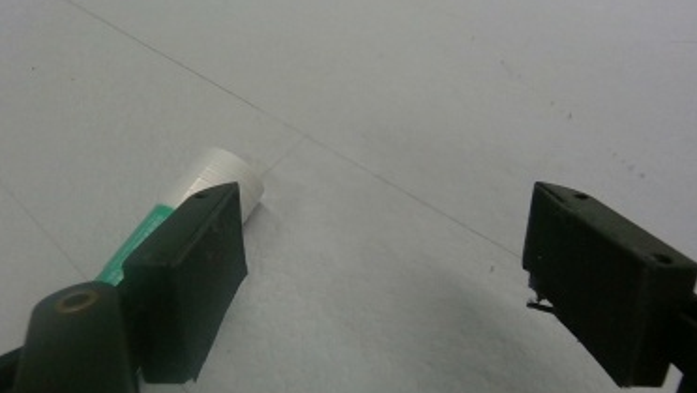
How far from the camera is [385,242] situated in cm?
14.2

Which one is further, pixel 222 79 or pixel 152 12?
pixel 152 12

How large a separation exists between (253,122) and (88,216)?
0.243 feet

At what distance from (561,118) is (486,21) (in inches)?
2.90

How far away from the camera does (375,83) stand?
0.19m

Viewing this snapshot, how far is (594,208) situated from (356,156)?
0.10 m

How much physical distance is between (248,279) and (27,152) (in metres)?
0.12

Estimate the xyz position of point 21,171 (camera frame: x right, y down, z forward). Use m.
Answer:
(-0.139, -0.011, 0.171)

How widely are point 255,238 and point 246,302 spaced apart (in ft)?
0.08

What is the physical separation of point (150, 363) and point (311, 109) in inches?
5.16

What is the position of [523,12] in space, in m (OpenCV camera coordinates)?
(0.092, -0.097, 0.211)

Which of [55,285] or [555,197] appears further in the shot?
[55,285]

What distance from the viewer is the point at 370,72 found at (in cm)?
19.2

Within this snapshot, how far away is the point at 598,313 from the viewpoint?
0.07 m

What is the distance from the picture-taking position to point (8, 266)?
146mm

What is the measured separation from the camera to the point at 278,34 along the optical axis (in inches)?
8.41

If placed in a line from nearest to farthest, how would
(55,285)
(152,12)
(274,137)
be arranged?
1. (55,285)
2. (274,137)
3. (152,12)

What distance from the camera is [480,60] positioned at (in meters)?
0.19

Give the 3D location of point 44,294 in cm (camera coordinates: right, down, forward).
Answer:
(-10.4, 3.4, 13.9)

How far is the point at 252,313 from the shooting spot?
130 mm

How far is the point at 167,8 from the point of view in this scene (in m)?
0.24

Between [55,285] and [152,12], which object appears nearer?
[55,285]

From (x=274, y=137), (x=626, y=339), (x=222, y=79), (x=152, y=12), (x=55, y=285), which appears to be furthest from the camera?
(x=152, y=12)
